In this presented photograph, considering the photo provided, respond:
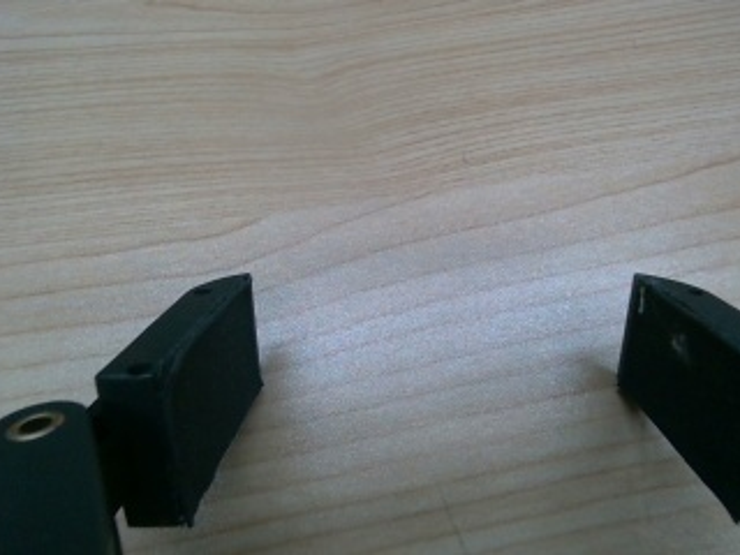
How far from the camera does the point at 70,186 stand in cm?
13.2

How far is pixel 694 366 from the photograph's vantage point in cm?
7.2

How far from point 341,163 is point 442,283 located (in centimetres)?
4.4

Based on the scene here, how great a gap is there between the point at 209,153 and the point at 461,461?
9.9 centimetres

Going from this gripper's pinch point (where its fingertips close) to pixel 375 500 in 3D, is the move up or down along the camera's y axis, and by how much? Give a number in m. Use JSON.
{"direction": "down", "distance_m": 0.034}

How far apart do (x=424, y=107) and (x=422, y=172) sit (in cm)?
2.4

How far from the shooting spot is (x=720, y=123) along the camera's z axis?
0.442 ft

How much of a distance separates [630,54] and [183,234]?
0.458ft

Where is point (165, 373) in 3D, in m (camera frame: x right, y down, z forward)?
(-0.026, 0.012, 0.064)

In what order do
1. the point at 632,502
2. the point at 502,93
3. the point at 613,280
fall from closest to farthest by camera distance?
the point at 632,502, the point at 613,280, the point at 502,93

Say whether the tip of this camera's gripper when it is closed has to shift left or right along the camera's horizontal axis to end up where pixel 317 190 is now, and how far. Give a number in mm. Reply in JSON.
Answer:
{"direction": "left", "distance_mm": 27}

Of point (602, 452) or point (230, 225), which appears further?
point (230, 225)

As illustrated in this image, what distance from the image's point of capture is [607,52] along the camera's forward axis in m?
0.150

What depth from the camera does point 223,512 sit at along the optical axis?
93 mm

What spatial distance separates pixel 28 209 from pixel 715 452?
0.153 m

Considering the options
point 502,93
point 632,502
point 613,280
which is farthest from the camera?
point 502,93

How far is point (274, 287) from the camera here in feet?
0.378

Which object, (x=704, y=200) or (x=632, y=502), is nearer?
(x=632, y=502)

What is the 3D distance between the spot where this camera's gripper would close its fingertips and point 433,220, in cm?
2.3

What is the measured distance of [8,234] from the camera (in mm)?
125

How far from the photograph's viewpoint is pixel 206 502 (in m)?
0.094

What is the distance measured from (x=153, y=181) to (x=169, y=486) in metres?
0.089

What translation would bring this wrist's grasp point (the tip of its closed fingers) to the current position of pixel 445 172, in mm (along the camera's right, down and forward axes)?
(6, -35, 17)

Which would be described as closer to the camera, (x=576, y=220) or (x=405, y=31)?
(x=576, y=220)

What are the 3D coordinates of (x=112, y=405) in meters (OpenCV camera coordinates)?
(-0.032, 0.016, 0.064)

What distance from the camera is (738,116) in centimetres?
13.6

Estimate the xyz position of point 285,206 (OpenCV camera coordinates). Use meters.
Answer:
(-0.021, -0.018, 0.126)
